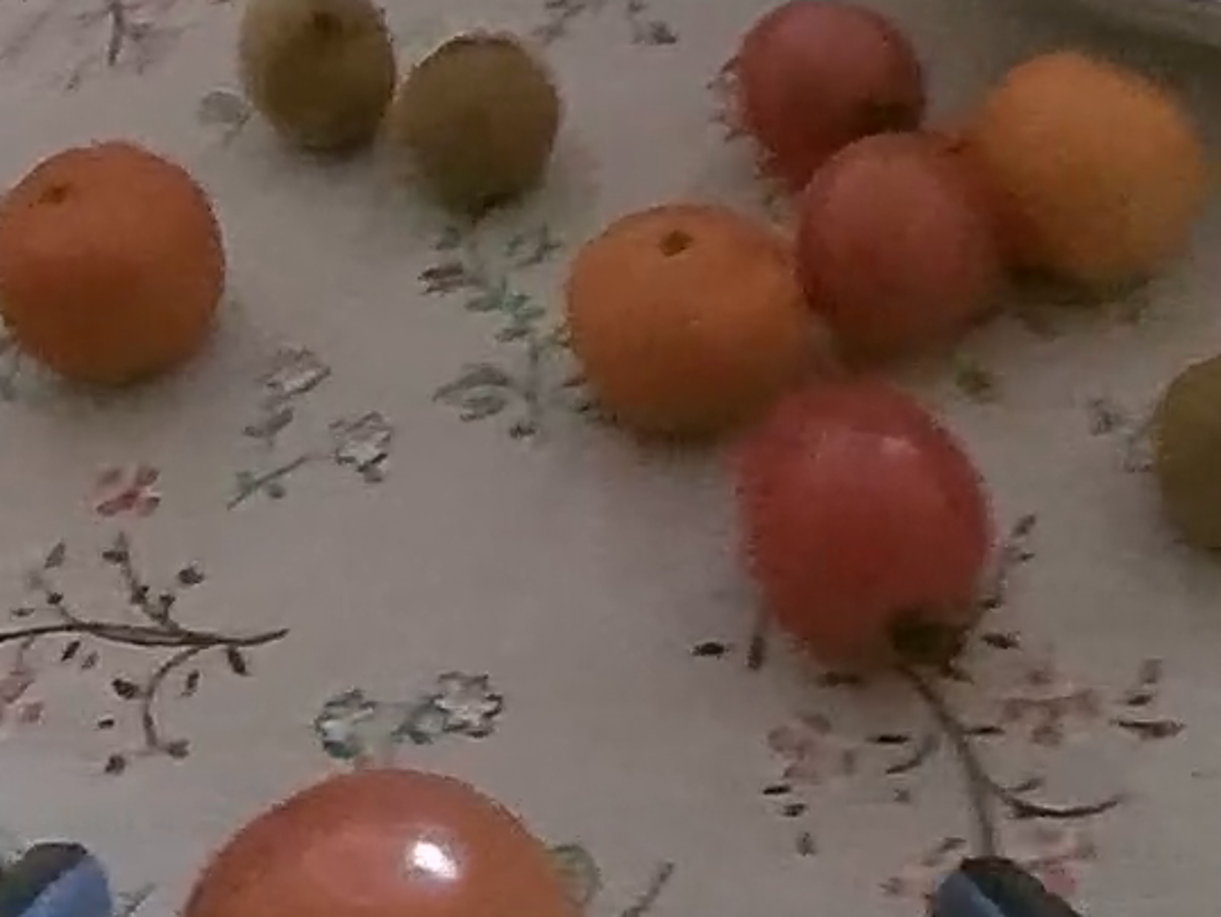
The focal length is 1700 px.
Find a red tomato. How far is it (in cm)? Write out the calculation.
Pixel: (859, 495)
Edge pixels: (802, 388), (918, 639)
Size in pixels = √((918 - 802)² + (639 - 388)²) = 277 px
Physical size ≈ 3.3 cm
Distance from the camera = focal length · physical size / size in pixels = 1700 · 3.3 / 277 = 20.3 cm
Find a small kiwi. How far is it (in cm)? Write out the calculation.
Pixel: (316, 55)
Edge pixels: (241, 61), (396, 61)
Size in pixels = 396 - 241 = 155 px
Physical size ≈ 2.5 cm
Distance from the camera = focal length · physical size / size in pixels = 1700 · 2.5 / 155 = 27.4 cm
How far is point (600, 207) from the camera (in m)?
0.262
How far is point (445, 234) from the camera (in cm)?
26.4
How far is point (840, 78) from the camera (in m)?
0.242
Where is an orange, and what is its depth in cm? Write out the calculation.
Pixel: (103, 250)
Edge pixels: (77, 147), (136, 383)
Size in pixels = √((136 - 77)² + (383 - 147)²) = 243 px
Physical size ≈ 3.6 cm
Distance from the camera = focal length · physical size / size in pixels = 1700 · 3.6 / 243 = 25.2 cm
